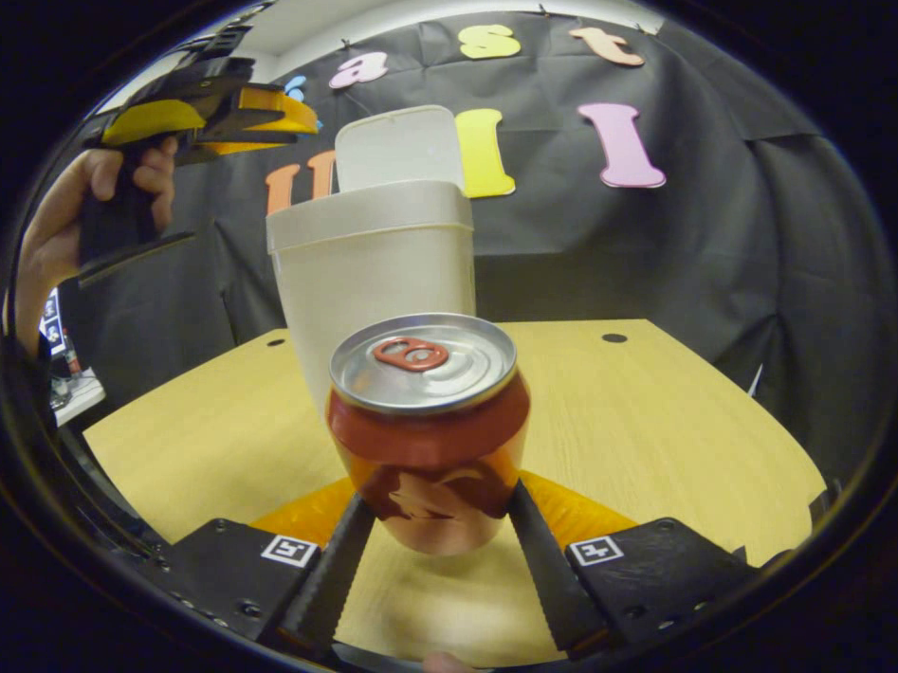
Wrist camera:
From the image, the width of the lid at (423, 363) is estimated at 6cm.
